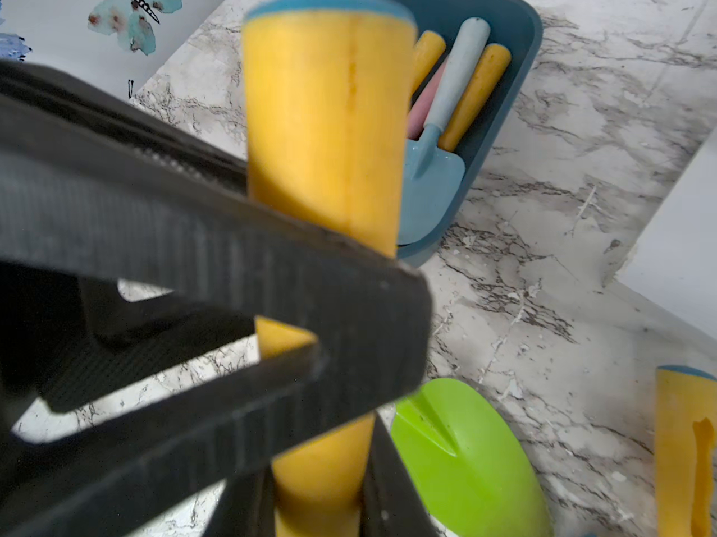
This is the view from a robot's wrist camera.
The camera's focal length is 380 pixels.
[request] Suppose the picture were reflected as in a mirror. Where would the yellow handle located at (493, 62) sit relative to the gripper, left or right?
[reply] left
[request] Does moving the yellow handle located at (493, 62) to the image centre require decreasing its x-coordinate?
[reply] yes
